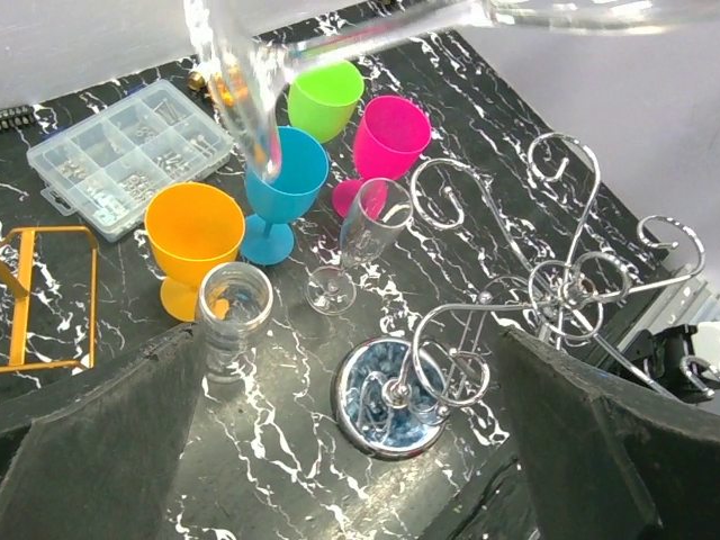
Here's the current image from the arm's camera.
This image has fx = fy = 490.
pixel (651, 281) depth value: 32.0 in
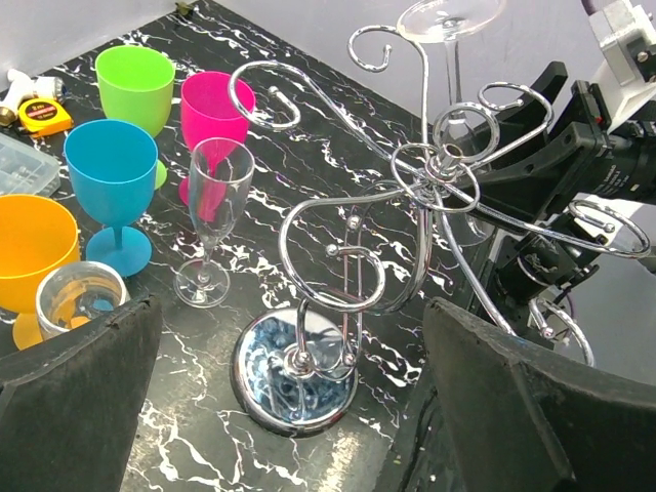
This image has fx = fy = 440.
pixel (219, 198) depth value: 14.8 in
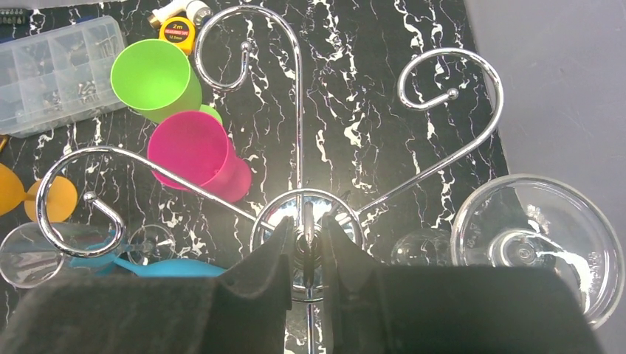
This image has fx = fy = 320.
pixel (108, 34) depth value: 18.9 in
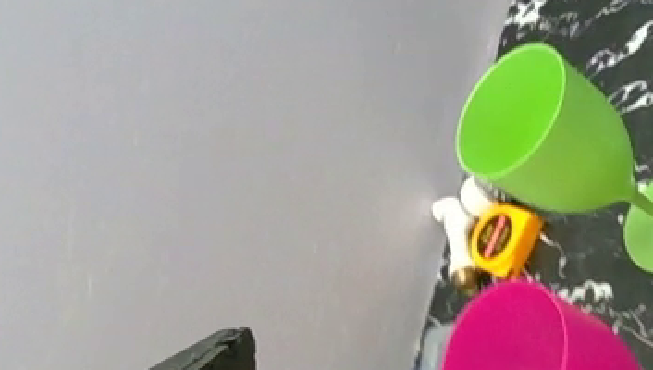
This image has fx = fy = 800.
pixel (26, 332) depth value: 21.7 in
